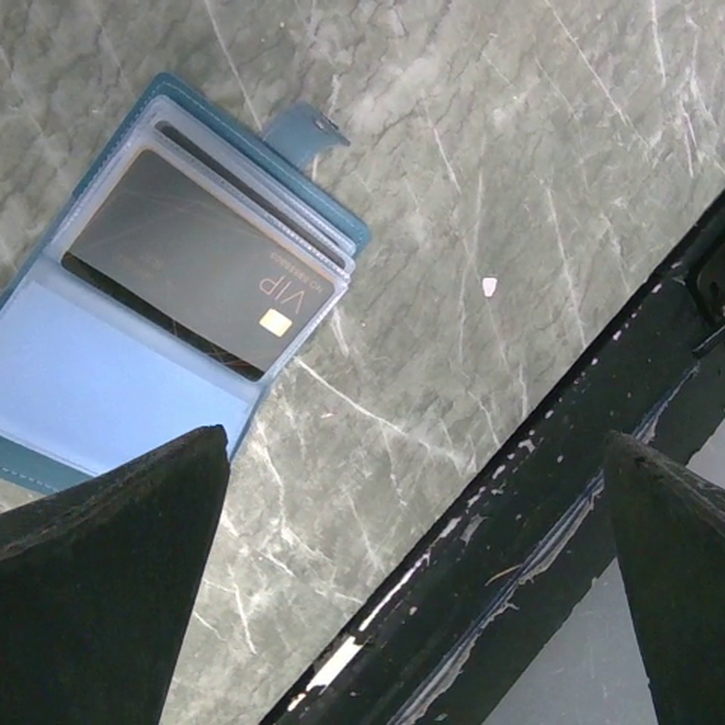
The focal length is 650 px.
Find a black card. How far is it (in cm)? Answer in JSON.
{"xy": [166, 249], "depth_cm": 23.9}
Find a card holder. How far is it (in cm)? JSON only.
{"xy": [175, 287], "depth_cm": 24.5}
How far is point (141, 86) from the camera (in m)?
0.243
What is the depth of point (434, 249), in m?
0.313
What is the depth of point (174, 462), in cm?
12.1
